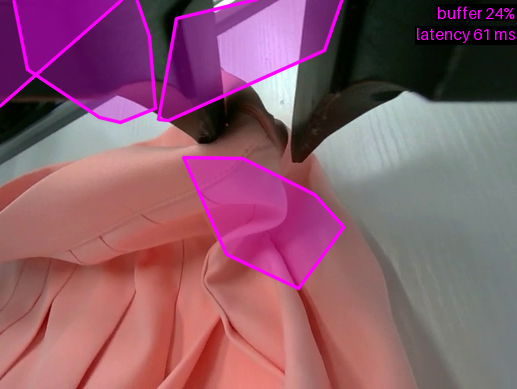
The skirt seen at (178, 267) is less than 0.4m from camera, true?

Yep.

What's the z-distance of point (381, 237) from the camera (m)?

0.146m.

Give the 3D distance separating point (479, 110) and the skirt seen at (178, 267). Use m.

0.176m.

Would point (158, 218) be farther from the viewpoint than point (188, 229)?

Nope.

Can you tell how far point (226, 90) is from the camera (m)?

0.141m.

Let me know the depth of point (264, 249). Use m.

0.157m.

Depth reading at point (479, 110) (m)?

0.143m.

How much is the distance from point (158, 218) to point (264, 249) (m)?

0.053m.

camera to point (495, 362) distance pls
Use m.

0.112m.

